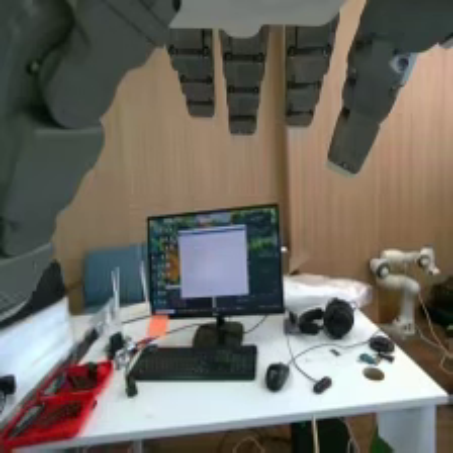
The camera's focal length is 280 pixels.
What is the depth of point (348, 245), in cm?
260.6
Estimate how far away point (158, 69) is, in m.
2.60
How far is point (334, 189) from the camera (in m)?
2.56
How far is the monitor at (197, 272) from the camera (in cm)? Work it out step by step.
True size ≈ 51.7 cm
Opposite edges: (150, 275), (279, 269)
Size in pixels = √((279 − 150)² + (275 − 269)²) = 129 px
Depth = focal length × true size / size in pixels = 280 × 51.7 / 129 = 112.2 cm
